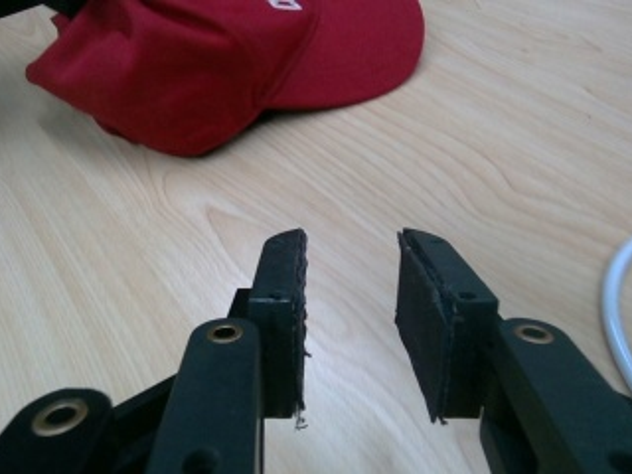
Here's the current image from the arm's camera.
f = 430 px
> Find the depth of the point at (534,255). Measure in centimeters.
19.3 cm
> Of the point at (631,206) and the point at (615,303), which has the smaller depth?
The point at (615,303)
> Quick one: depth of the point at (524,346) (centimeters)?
6.7 cm
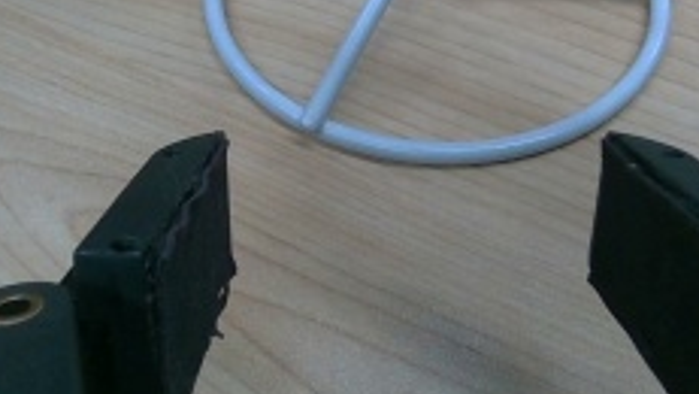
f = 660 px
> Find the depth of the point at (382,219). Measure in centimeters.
15.2 cm
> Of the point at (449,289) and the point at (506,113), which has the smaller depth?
The point at (449,289)
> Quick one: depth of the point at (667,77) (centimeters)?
17.2 cm
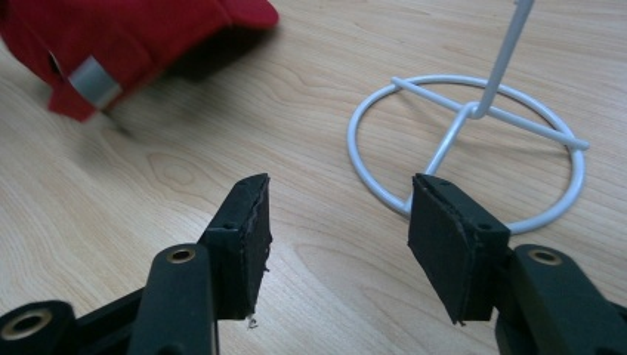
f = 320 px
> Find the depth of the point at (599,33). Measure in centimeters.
27.2 cm
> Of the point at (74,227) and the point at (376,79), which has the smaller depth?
The point at (74,227)
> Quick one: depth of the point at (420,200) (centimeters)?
9.6 cm
